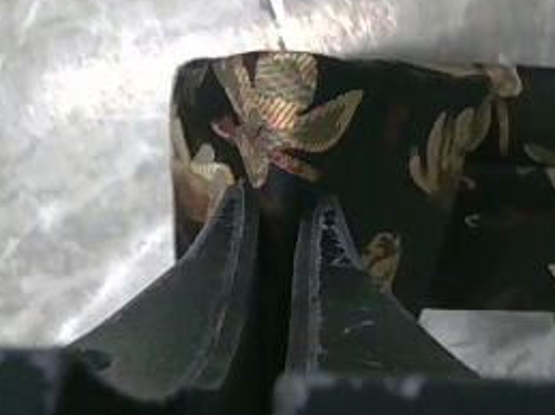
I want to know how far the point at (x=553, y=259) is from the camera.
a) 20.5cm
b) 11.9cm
a

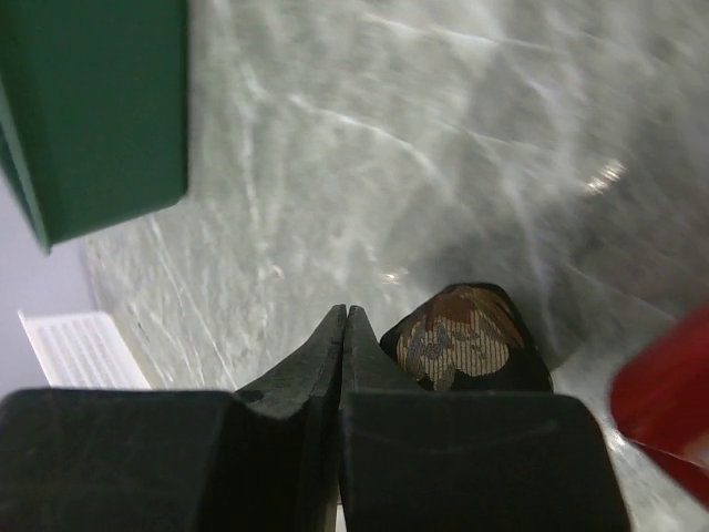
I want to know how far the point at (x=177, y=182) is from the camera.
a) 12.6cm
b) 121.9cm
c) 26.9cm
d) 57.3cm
c

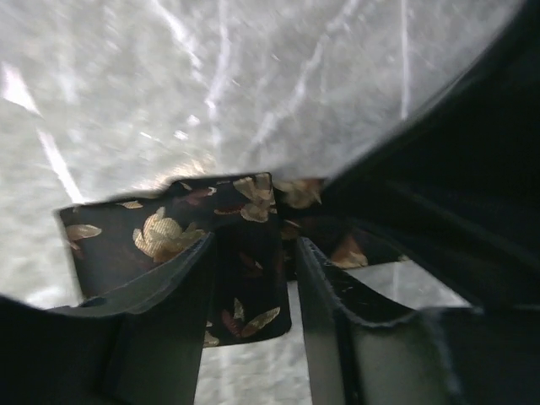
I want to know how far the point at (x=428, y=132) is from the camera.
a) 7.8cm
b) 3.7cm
a

